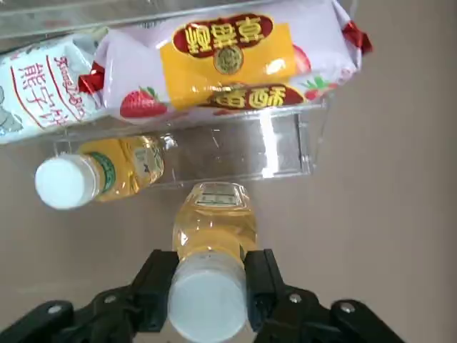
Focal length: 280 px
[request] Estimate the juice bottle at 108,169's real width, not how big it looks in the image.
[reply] Around 5.6 centimetres
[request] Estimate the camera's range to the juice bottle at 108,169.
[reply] Around 23.4 centimetres
